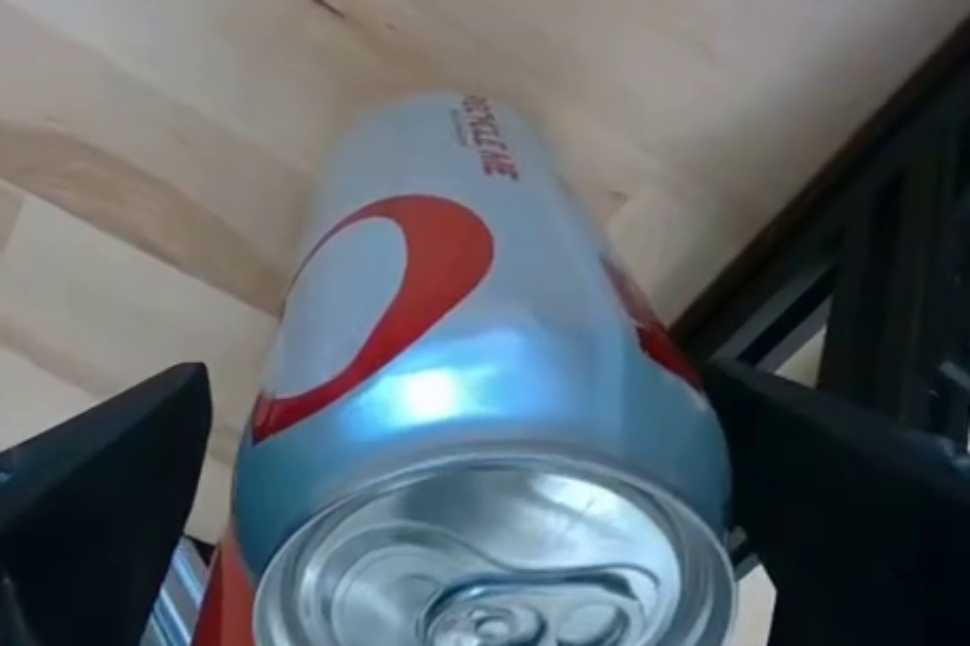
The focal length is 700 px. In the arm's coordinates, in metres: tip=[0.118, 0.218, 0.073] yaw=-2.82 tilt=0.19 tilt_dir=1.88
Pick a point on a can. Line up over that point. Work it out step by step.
Can: at (482, 478)
Going straight down, the gripper lands at: (471, 400)
Offset right in the image ≈ -0.002 m
Offset up in the image ≈ 0.019 m (measured parallel to the ground, though from here the point appears below the landing spot)
Image right, in the arm's axes = (cos(yaw), sin(yaw)) = (cos(-2.82), sin(-2.82)) = (-0.949, -0.316)
Image up, in the arm's axes = (-sin(yaw), cos(yaw)) = (0.316, -0.949)
Move = offset right * image right + offset up * image up = -0.002 * (-0.949, -0.316) + 0.019 * (0.316, -0.949) = (0.008, -0.017) m
New position = tip + move = (0.118, 0.218) + (0.008, -0.017) = (0.126, 0.201) m
Length of the move = sqrt(0.008^2 + (-0.017)^2) = 0.019 m
Lined up before the move (within 0.02 m)? 0.019 < 0.02, so yes
